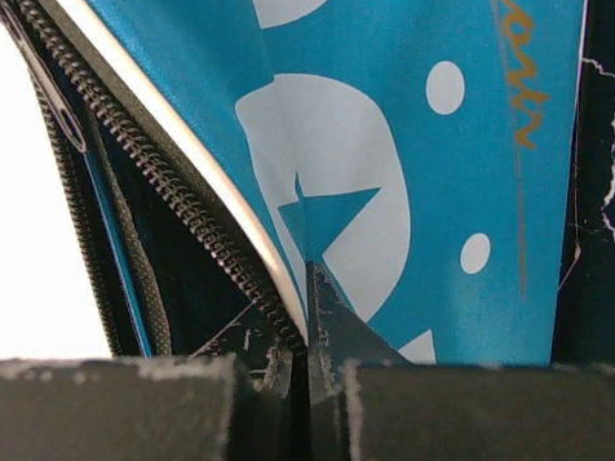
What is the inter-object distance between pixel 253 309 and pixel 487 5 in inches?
5.36

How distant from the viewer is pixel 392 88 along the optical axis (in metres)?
0.158

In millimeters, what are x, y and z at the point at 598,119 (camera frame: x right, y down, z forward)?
(121, -46, 206)

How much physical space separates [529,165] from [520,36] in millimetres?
49

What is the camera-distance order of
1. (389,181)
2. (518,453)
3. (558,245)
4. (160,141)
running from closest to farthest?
(518,453), (160,141), (389,181), (558,245)

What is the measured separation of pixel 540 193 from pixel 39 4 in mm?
187

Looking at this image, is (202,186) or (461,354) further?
(461,354)

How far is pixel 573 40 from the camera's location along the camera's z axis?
19.6cm

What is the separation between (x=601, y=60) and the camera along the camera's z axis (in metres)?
0.201

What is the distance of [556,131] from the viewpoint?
20.1 cm

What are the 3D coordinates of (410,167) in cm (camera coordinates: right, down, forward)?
(3.4, -2.1, 16.8)

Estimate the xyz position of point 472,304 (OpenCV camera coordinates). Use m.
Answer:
(0.065, 0.029, 0.200)

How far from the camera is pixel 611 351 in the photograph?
219 mm

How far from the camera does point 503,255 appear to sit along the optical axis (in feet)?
0.659

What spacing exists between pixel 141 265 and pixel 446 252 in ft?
0.383

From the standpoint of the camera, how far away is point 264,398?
0.044 metres

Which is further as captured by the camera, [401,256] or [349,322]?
[401,256]

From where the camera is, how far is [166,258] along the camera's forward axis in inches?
4.19

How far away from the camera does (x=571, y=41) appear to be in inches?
7.68

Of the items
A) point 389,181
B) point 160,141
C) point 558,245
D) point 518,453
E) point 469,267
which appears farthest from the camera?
point 558,245

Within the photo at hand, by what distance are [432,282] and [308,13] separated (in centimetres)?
10.3

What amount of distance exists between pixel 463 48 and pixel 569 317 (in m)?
0.138

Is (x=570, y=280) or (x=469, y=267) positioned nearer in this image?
(x=469, y=267)
